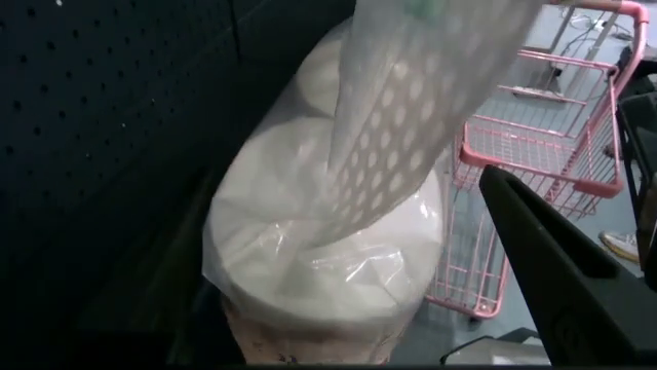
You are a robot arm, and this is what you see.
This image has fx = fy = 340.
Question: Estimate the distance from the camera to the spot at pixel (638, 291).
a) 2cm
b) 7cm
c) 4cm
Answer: b)

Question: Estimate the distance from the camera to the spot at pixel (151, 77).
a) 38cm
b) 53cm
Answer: a)

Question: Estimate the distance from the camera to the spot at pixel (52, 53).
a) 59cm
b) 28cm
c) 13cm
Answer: b)

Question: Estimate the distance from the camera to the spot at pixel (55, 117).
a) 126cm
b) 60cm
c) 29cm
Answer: c)

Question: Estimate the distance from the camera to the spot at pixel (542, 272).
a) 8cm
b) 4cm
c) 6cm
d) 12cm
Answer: a)

